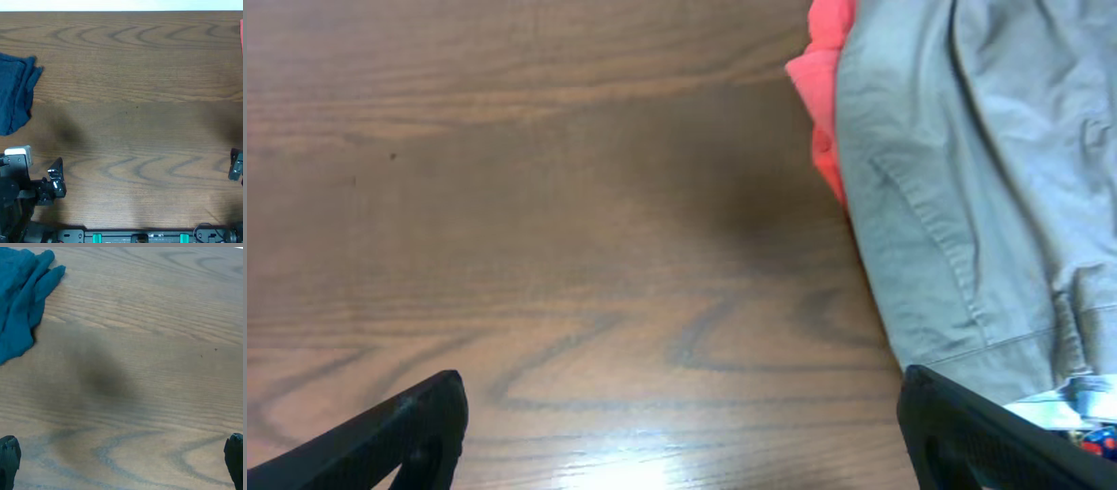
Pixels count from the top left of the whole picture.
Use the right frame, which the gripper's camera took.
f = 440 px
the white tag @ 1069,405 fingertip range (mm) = 316
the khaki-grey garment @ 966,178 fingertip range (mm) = 302
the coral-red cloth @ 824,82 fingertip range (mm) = 315
